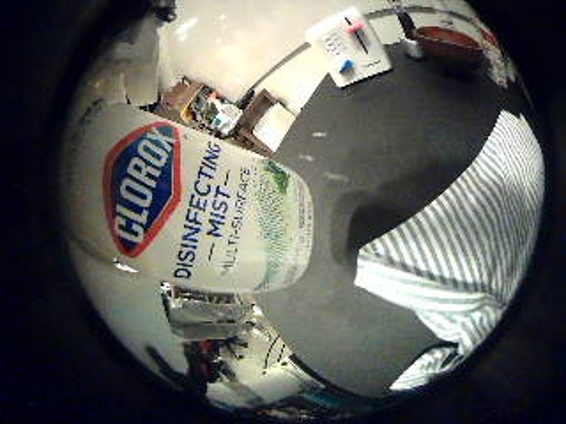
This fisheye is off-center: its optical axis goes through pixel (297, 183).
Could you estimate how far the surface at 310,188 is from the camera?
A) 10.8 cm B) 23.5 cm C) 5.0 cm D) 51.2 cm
B

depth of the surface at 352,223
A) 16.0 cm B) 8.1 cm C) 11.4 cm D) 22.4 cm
A

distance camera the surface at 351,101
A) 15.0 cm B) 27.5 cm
B

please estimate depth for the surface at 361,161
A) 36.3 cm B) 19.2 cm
B

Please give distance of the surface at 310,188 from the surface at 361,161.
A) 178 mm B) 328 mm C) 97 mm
C

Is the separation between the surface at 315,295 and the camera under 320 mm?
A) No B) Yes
B

